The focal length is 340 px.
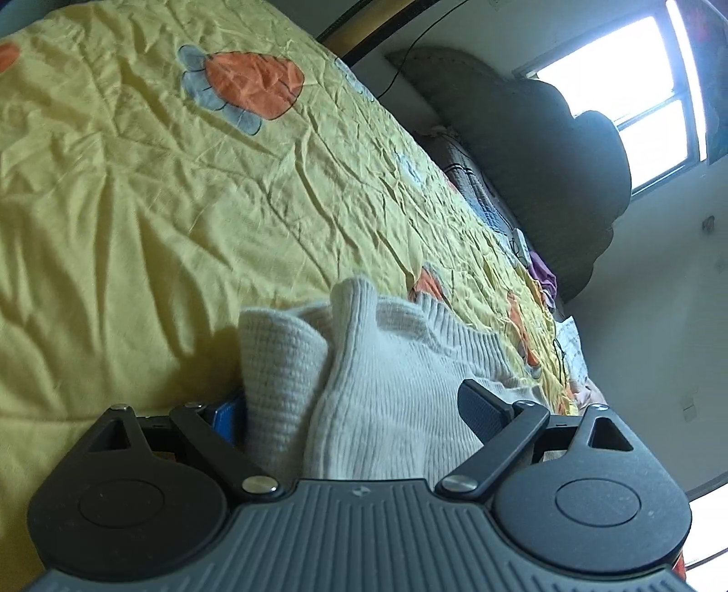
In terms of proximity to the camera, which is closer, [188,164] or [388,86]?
[188,164]

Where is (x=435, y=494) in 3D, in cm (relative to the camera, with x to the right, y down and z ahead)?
(1.5, 3.8, 5.9)

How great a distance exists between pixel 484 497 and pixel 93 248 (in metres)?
0.156

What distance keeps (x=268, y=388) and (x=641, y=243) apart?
271.2 cm

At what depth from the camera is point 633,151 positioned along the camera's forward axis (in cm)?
134.7

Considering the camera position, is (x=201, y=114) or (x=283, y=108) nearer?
(x=201, y=114)

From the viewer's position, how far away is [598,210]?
1.629 meters

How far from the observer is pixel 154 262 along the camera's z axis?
0.427 ft

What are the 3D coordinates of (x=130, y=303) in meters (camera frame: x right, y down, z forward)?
(-0.093, 0.001, 0.115)

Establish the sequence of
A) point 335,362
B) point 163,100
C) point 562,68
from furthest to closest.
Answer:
point 562,68
point 163,100
point 335,362

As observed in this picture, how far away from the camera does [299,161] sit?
0.845ft

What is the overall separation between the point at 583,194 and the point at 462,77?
97.6 cm

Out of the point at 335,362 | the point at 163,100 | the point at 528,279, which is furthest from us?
the point at 528,279

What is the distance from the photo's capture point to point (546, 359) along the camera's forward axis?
75.3 cm

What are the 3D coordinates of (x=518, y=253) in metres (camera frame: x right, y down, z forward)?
(0.649, -0.199, 1.280)

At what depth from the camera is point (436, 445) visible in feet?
0.596

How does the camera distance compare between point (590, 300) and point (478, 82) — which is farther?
point (590, 300)

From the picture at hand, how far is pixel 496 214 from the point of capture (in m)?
1.040

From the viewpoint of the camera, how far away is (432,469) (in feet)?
0.566

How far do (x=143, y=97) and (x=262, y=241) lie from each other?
12.5 centimetres

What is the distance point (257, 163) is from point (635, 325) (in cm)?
270.9

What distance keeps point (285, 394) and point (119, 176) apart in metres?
0.130

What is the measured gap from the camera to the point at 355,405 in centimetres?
13.2
